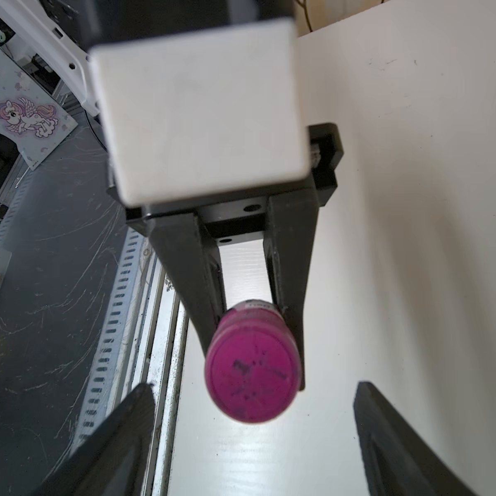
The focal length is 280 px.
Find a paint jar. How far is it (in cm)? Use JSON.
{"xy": [252, 362], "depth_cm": 9.7}
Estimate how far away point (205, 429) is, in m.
0.272
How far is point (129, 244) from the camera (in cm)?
41.8
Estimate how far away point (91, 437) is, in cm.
7.1
